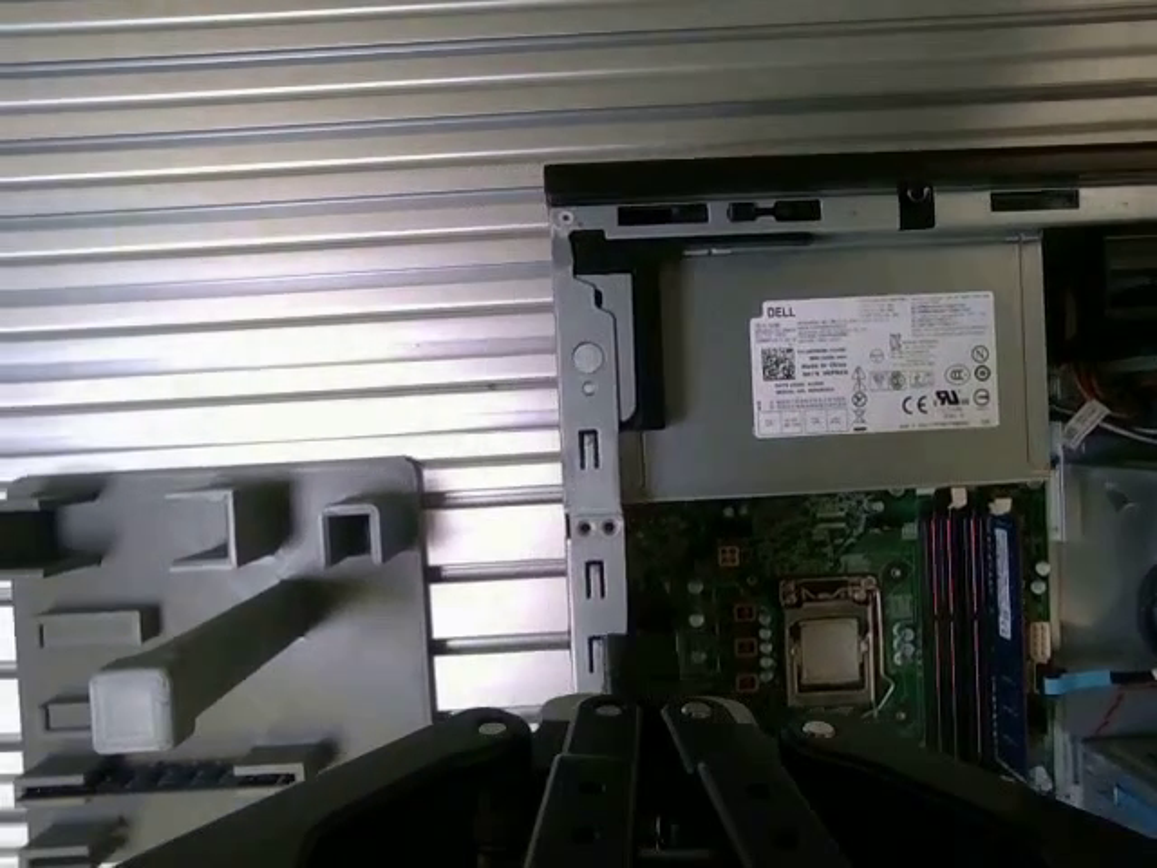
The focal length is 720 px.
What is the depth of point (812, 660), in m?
0.364
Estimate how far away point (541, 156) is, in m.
0.373
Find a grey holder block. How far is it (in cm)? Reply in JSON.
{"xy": [250, 514], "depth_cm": 35.0}
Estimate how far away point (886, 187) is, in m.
0.211
